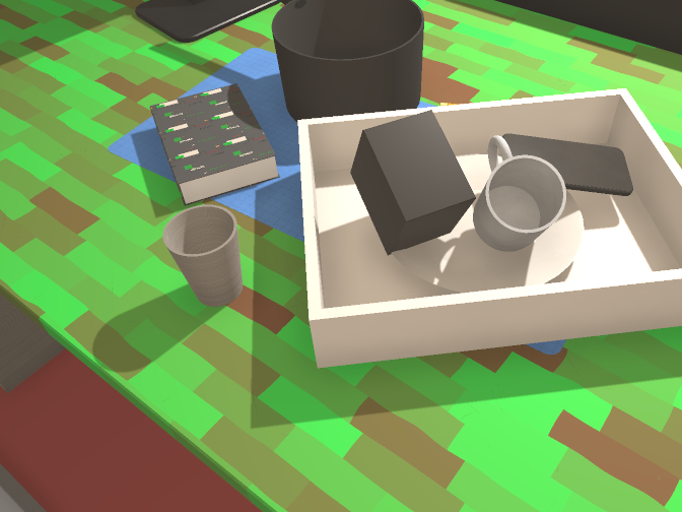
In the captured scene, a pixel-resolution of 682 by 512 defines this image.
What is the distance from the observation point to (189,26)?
108.5 centimetres

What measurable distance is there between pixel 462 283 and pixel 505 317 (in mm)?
78

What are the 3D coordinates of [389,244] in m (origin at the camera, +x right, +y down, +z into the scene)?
(0.050, -0.012, 0.673)

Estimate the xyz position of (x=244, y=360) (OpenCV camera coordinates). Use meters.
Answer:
(-0.094, 0.101, 0.635)

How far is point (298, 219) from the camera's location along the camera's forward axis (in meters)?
0.76

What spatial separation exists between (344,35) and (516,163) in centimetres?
44.9

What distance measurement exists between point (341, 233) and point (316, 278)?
150mm

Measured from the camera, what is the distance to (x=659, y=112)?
0.86m

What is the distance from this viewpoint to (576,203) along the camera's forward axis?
0.72 meters

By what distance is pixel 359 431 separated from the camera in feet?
1.88

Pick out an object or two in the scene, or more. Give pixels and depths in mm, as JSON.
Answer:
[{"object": "mug", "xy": [518, 199], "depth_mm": 701}, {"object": "box", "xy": [410, 181], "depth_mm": 620}, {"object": "phone", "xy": [578, 163], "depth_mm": 719}, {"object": "book", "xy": [213, 143], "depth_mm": 819}]

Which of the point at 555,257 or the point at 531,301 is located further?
the point at 555,257

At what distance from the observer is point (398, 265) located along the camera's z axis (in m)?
0.70

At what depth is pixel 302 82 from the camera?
829 mm

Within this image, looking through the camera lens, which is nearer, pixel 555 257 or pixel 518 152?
pixel 555 257

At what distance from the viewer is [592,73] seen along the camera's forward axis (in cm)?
93.3

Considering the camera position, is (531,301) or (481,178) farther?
(481,178)

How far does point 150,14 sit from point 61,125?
30.6 centimetres
